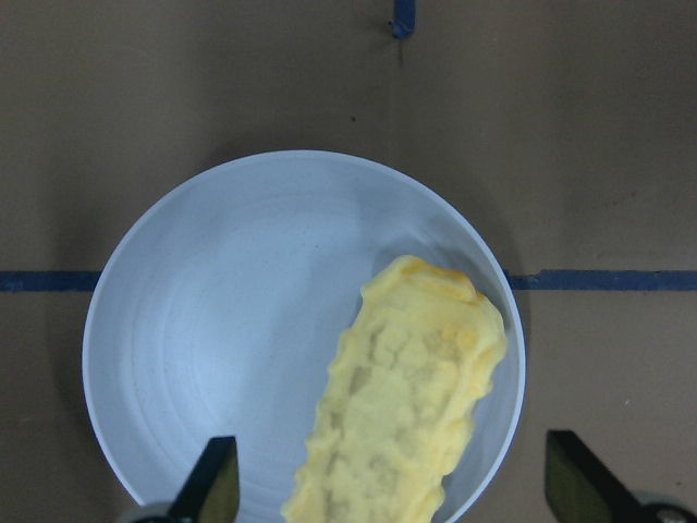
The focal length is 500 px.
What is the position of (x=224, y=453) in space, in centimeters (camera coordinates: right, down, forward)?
(-3.4, 5.2, 13.3)

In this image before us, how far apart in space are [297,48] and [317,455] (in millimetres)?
183

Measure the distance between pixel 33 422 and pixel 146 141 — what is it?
0.155 m

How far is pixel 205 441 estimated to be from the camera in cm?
25.5

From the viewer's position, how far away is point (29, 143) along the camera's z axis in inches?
9.39

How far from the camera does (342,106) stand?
0.238m

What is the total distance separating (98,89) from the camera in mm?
236

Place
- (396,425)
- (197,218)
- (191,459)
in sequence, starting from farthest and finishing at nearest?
(191,459)
(197,218)
(396,425)

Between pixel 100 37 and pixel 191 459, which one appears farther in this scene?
pixel 191 459

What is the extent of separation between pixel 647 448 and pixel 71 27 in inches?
13.83

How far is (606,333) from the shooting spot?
252 mm

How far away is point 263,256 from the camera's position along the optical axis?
0.800 ft

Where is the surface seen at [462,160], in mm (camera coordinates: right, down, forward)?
(51, -47, 242)

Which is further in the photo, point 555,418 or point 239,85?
point 555,418

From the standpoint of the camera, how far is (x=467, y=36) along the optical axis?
0.234 metres

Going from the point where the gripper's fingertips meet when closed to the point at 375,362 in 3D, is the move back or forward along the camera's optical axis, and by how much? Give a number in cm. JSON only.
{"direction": "forward", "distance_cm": 5.3}

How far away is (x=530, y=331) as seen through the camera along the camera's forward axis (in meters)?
0.252

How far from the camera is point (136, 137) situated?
0.239 m

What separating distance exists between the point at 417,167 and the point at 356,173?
0.120ft

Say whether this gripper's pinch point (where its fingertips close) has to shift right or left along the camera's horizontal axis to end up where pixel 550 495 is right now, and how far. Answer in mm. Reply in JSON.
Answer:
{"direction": "right", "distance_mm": 44}

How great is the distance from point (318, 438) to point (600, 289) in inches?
6.07

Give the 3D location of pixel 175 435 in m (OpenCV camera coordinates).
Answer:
(-0.090, 0.089, 0.252)

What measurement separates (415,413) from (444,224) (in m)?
0.082

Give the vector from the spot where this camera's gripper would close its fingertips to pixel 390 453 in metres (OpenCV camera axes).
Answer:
(0.004, 0.020, 0.046)

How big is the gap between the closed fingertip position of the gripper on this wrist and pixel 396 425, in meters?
0.048

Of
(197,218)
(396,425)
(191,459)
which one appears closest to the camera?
(396,425)
